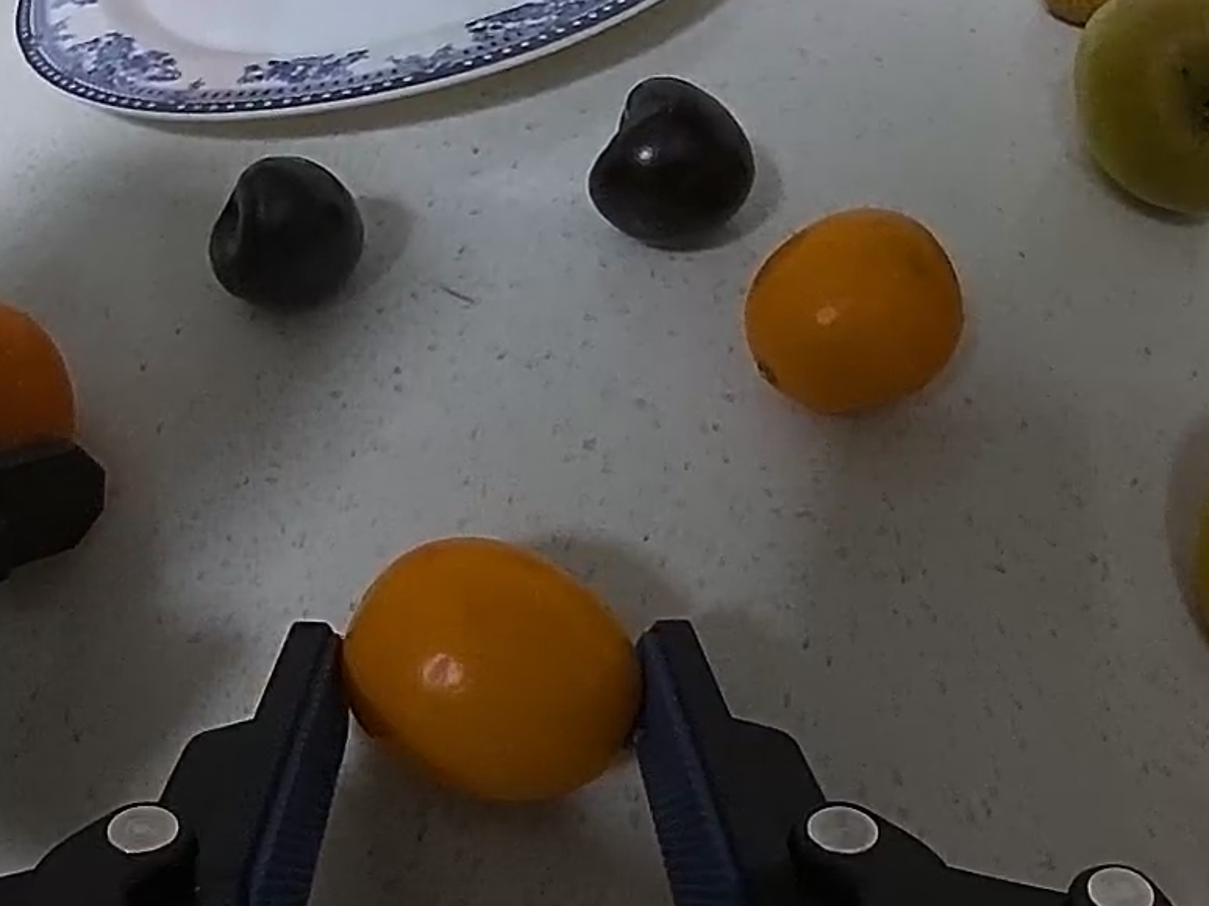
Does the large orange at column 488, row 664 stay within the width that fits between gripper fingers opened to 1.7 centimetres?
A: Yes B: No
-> B
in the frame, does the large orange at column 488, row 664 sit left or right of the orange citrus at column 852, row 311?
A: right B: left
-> B
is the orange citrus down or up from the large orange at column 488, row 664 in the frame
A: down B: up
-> B
